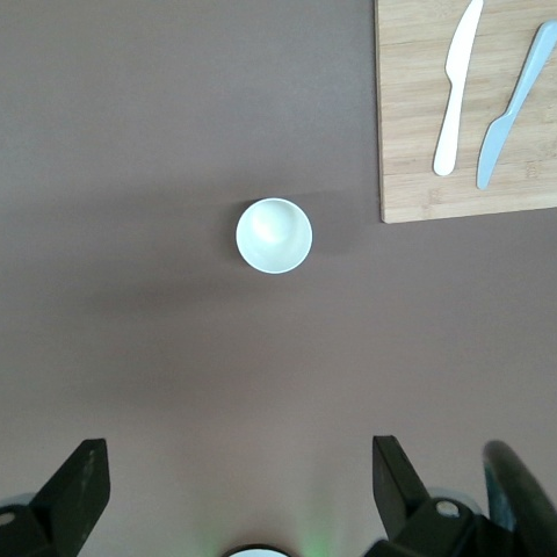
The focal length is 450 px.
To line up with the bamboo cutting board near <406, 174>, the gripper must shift right.
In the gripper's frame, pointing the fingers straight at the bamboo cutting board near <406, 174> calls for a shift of 166 millimetres to the right and 137 millimetres up.
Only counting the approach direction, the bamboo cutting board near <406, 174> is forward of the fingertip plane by 349 millimetres.
